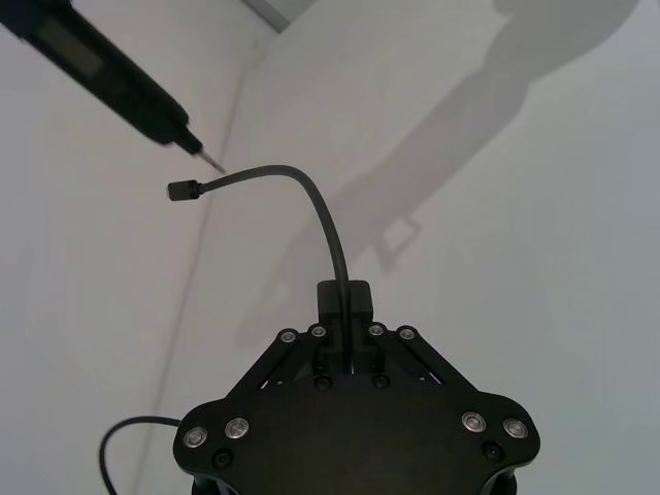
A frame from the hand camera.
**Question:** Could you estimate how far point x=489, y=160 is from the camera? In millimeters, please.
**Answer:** 315 mm

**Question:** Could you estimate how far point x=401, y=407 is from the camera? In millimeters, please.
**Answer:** 109 mm

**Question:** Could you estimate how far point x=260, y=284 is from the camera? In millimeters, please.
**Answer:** 471 mm

